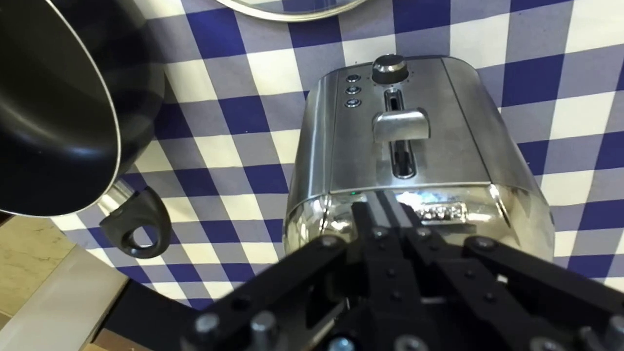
[INFO] the dial width, estimated: 1 in
[INFO] the lever depth from viewpoint: 8 in
[INFO] Euclidean the lever at (400, 125)–the dial at (390, 72): 3 in
